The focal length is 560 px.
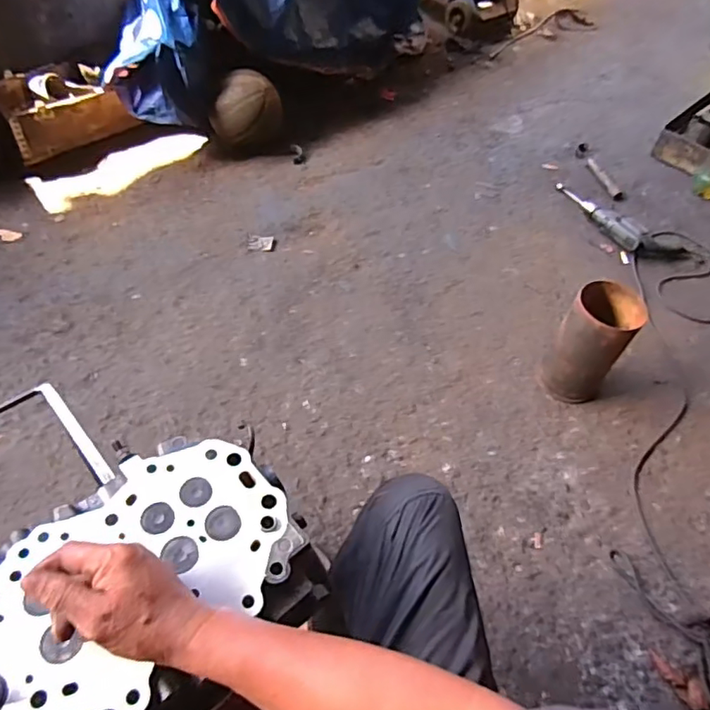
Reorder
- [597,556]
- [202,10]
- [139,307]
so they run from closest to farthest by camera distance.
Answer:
[597,556] → [139,307] → [202,10]

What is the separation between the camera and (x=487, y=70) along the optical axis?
229.4cm

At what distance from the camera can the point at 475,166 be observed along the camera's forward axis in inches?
72.11

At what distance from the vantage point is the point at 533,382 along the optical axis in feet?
4.290

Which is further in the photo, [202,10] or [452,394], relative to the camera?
[202,10]

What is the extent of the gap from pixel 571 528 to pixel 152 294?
1.107 m

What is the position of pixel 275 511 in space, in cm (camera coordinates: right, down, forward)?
(-7.5, 14.6, 51.8)

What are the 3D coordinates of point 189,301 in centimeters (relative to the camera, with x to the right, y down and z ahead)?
(-42.0, -13.4, 140.2)

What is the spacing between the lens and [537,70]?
7.516ft

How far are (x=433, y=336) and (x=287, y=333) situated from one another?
14.08 inches

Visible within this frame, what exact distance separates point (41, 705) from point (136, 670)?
0.070 metres

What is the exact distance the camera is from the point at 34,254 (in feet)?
4.716

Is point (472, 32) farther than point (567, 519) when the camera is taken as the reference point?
Yes

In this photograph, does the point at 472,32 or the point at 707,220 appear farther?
the point at 472,32

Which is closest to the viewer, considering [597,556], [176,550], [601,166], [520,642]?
[176,550]

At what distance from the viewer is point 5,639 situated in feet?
1.433

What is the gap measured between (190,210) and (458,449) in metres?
1.029

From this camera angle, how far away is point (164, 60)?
1.537m

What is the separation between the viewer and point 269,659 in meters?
0.384

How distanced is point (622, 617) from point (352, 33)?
1.955 metres

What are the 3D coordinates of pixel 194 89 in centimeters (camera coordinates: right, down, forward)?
(-47.9, -79.0, 164.5)

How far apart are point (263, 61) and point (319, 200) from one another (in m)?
0.494

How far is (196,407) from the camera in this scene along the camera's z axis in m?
1.198
